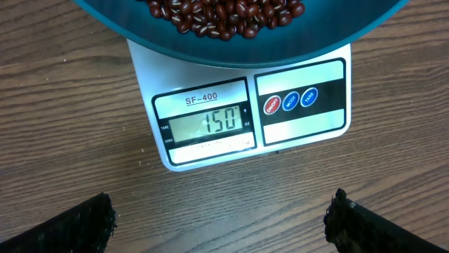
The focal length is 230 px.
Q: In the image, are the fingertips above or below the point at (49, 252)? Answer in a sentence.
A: The fingertips appear above the point at (49, 252) in the image.
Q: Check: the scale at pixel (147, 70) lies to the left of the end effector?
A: Yes.
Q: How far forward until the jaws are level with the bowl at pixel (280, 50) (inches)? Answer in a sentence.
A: The axial distance from the jaws to the bowl at pixel (280, 50) is 1.2 in.
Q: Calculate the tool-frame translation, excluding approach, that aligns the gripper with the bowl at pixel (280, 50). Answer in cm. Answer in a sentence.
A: To line the gripper up with the bowl at pixel (280, 50) in its own frame, it should move 2.4 cm right and 5.9 cm up.
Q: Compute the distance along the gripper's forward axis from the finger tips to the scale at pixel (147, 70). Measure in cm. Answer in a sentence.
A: The along-axis distance from the fingertips to the scale at pixel (147, 70) works out to 8.6 cm.
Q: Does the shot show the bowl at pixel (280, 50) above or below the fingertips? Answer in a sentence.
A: The bowl at pixel (280, 50) appears above the fingertips in the shot.
